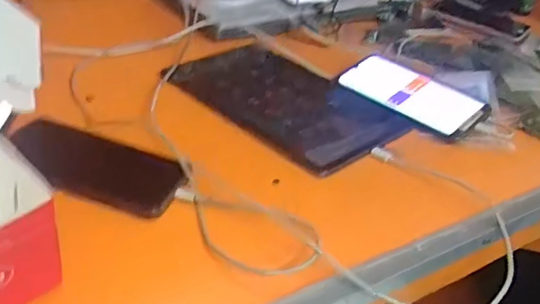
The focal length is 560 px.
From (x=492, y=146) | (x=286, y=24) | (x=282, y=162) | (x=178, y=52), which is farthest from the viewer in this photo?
(x=286, y=24)

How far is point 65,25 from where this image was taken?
85.8 cm

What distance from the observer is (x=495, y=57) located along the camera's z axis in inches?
31.56

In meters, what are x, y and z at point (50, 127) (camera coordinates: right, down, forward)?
(-0.201, -0.022, 0.504)

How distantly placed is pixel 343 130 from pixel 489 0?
26.38 inches

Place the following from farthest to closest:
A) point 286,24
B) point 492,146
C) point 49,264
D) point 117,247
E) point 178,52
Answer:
point 286,24 → point 178,52 → point 492,146 → point 117,247 → point 49,264

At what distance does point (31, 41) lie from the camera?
1.304 ft

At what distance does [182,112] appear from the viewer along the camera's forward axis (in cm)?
57.5

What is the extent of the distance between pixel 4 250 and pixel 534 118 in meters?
0.599

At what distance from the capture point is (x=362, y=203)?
1.671ft

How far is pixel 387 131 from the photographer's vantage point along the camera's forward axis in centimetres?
61.2

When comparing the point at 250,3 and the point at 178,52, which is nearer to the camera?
the point at 178,52

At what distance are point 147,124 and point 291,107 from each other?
0.165 meters

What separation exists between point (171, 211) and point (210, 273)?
60 millimetres

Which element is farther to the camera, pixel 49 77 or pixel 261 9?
pixel 261 9

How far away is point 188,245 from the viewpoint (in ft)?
1.439

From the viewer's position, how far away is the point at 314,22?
82.8cm

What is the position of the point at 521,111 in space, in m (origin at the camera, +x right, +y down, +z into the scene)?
(0.306, -0.050, 0.696)

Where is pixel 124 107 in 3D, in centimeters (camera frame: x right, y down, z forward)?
(-15.3, -4.7, 58.3)

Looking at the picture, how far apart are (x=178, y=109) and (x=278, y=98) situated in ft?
0.395

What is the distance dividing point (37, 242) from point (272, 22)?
0.519 metres

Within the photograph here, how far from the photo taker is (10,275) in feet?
1.077

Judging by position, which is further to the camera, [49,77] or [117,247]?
[49,77]
